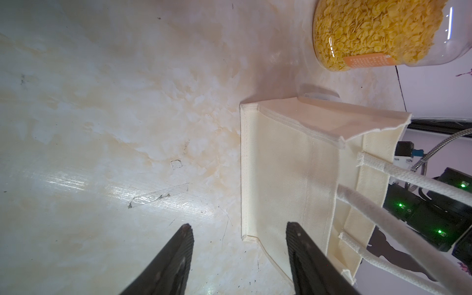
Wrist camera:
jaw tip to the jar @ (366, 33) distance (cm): 29
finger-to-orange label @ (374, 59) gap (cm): 30
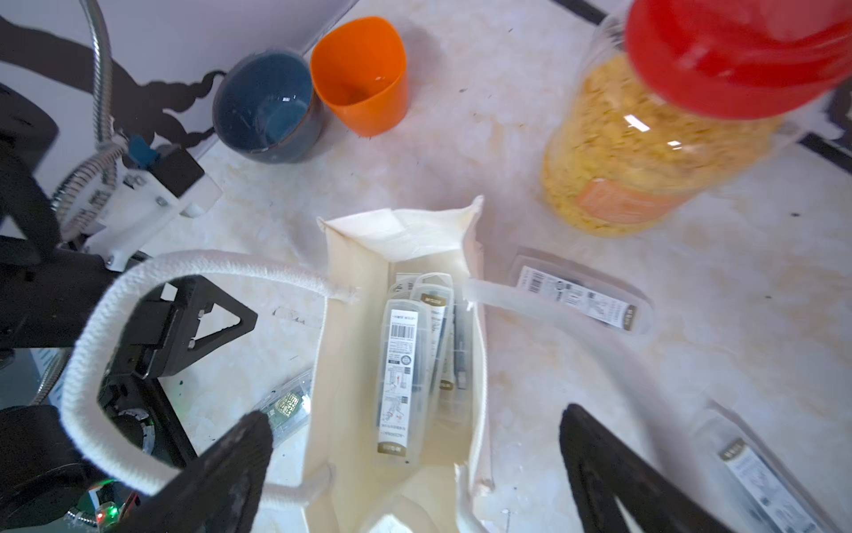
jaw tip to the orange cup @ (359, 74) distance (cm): 43
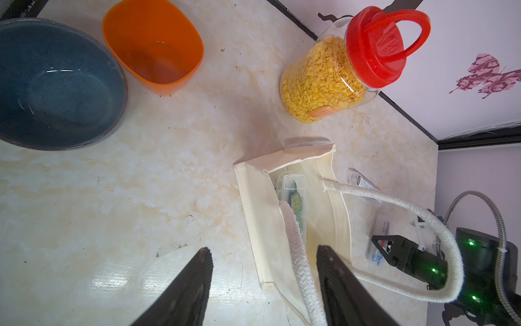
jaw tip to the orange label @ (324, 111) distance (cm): 32
